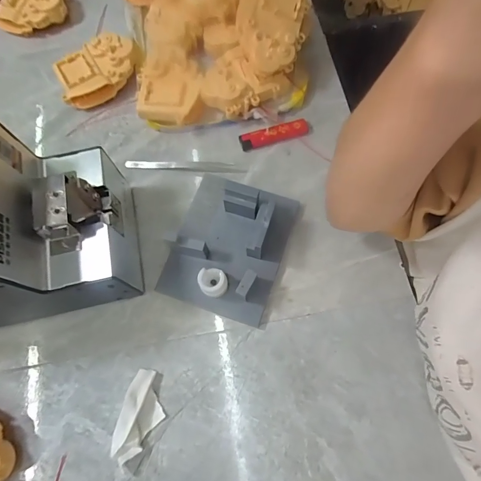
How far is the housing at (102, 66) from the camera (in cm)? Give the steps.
Edge pixels: (63, 97), (139, 49)
True size parallel to the image plane ≈ 11.1 cm
Size in the image = √((139 - 63)² + (97 - 49)²) = 90 px
Focal length ≈ 340 px
Depth = focal length · true size / size in the image = 340 · 11.1 / 90 = 41.9 cm
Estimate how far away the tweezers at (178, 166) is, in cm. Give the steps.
Edge pixels: (125, 166), (244, 169)
True size parallel to the image plane ≈ 13.7 cm
Size in the image = √((244 - 125)² + (169 - 166)²) = 119 px
Depth = focal length · true size / size in the image = 340 · 13.7 / 119 = 39.1 cm
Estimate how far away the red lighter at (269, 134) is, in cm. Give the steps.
Edge pixels: (240, 143), (309, 125)
True size parallel to the image plane ≈ 8.2 cm
Size in the image = √((309 - 240)² + (143 - 125)²) = 71 px
Depth = focal length · true size / size in the image = 340 · 8.2 / 71 = 39.3 cm
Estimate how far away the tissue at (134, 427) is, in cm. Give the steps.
Edge pixels: (153, 370), (120, 467)
True size parallel to the image plane ≈ 9.0 cm
Size in the image = √((153 - 120)² + (467 - 370)²) = 102 px
Depth = focal length · true size / size in the image = 340 · 9.0 / 102 = 30.0 cm
